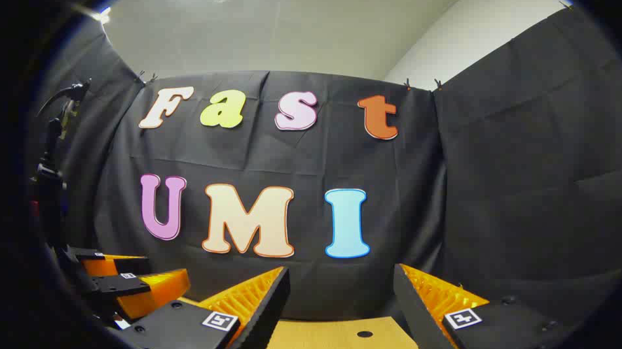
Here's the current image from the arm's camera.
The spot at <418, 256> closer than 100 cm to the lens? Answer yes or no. Yes
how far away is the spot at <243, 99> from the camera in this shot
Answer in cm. 91.8 cm
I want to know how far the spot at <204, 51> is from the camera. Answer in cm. 188.4 cm
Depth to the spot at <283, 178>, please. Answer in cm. 79.7 cm
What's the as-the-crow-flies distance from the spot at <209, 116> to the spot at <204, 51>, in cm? 190.3 cm
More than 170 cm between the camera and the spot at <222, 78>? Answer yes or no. No
